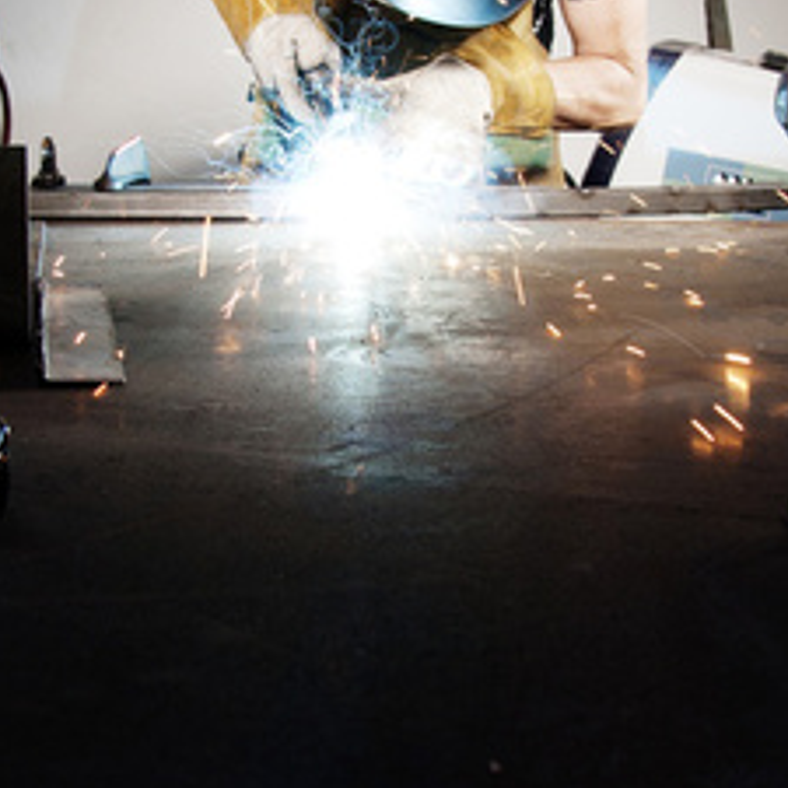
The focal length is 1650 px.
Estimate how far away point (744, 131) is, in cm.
232.1
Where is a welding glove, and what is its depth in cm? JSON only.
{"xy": [278, 26], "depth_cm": 213.9}
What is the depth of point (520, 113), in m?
2.25
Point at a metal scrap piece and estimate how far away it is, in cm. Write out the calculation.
Location: (75, 327)
Endpoints: (40, 229), (96, 383)
Apparent size = √((96 - 40)² + (383 - 229)²) = 164 px
Real size ≈ 12.8 cm
Depth = focal length × real size / apparent size = 1650 × 12.8 / 164 = 128.8 cm
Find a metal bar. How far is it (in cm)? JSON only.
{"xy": [453, 204], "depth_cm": 191.4}
